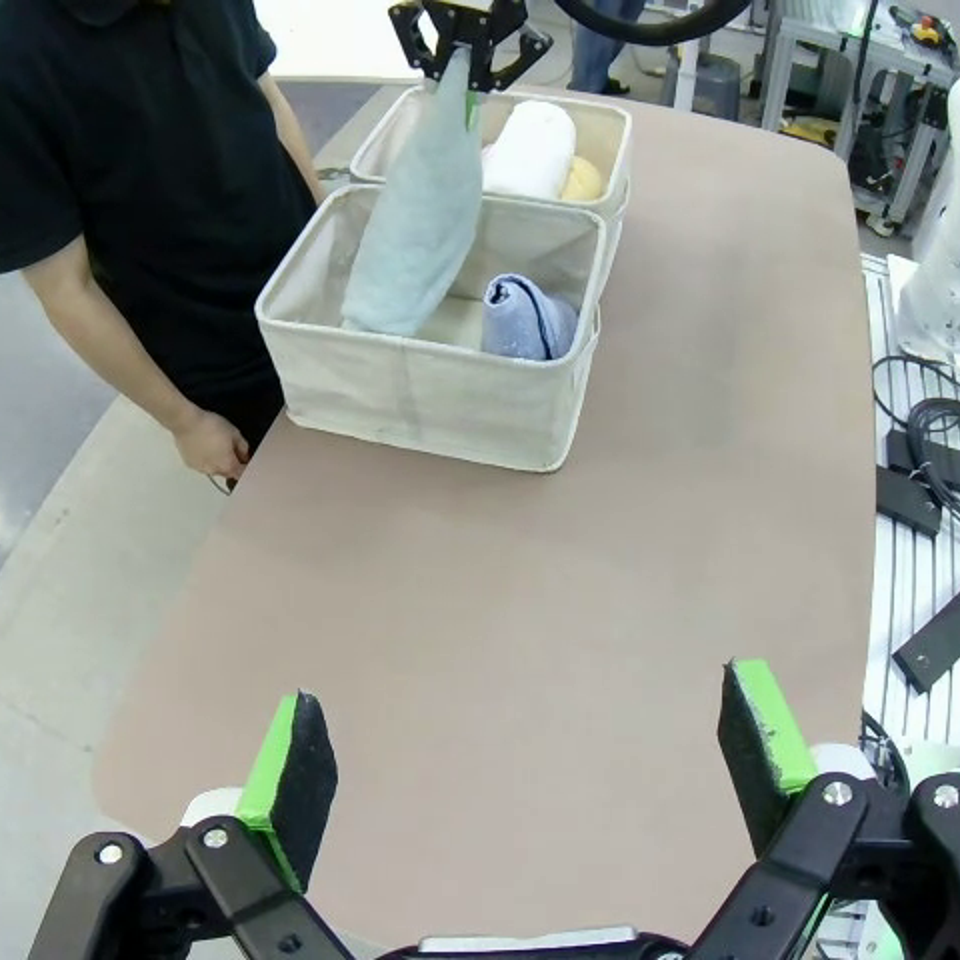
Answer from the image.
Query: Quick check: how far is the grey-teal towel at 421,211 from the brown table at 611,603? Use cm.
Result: Close to 35.6 cm.
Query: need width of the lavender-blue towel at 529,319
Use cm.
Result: About 6.1 cm, judging by the image.
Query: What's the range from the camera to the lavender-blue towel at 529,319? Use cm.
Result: The lavender-blue towel at 529,319 sits about 54.7 cm away.
